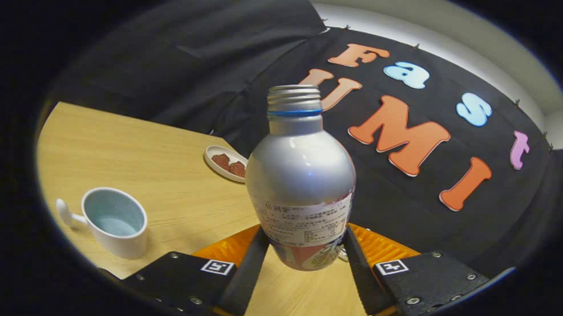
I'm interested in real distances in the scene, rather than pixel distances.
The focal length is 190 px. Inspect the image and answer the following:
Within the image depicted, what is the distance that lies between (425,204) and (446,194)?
0.368 ft

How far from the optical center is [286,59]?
3.003 ft

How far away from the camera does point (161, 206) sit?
28.6 cm

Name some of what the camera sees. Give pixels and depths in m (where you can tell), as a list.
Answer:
- bench (160, 165): 0.385 m
- small dish (225, 163): 0.643 m
- white cup (114, 222)

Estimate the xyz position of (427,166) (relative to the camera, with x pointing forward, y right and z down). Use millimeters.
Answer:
(602, 601, 37)

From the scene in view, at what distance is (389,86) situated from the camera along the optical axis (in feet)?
2.329

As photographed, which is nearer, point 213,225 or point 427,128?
point 213,225

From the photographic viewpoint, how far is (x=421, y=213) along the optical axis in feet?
1.940

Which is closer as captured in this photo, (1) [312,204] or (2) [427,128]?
(1) [312,204]

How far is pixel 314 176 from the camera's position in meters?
0.087

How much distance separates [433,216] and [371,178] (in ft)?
1.192

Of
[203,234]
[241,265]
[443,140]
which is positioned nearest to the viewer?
[241,265]

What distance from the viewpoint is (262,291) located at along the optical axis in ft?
0.789

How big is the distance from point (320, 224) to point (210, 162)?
520 millimetres

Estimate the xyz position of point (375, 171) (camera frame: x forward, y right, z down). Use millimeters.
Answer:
(715, 395, 65)

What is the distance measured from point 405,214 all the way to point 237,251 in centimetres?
78.6

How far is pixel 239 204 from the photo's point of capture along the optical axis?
0.492 meters

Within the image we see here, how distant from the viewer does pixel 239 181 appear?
0.596 meters
